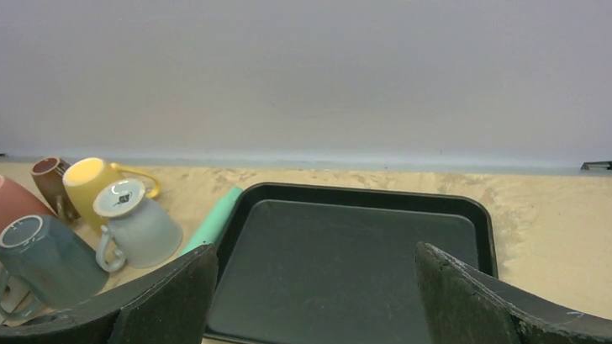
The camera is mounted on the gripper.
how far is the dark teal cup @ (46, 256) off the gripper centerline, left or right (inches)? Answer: Probably 11.9 in left.
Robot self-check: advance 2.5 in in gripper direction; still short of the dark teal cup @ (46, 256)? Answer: Yes.
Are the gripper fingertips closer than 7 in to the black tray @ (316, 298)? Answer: No.
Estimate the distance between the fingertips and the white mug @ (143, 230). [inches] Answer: 15.0 in in a straight line.
